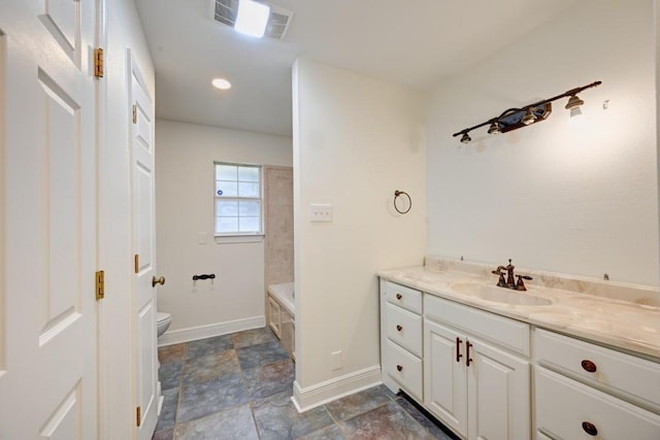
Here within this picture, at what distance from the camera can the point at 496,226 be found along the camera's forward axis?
184cm

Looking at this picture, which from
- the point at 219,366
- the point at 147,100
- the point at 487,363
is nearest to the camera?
the point at 487,363

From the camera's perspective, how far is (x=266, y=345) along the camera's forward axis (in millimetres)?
2678

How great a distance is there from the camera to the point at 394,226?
2.18 m

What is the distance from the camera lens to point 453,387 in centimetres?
146

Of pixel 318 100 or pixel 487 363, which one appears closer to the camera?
pixel 487 363

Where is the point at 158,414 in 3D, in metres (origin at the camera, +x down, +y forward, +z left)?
(1.26, 1.67, 1.11)

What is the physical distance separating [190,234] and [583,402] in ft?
10.5

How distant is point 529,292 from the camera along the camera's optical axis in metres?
1.51

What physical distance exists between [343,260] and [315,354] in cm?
70

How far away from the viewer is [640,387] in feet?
2.78

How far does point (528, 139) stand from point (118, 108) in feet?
7.45

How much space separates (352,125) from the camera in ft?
6.52

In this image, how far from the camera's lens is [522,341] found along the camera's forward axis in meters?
1.15

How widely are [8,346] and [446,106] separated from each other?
2625 millimetres

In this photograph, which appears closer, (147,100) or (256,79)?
(147,100)

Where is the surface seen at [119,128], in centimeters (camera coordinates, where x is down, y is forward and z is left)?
(-40, 112, 92)

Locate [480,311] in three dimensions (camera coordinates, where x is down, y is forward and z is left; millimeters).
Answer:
(469, 1320, -767)

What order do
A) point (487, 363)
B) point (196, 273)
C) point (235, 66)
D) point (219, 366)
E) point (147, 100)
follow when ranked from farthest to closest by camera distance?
point (196, 273) > point (219, 366) > point (235, 66) > point (147, 100) > point (487, 363)

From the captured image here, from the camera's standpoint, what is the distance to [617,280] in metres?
1.32

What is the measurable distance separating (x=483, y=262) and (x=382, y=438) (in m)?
1.34

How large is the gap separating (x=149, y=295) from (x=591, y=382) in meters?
2.12
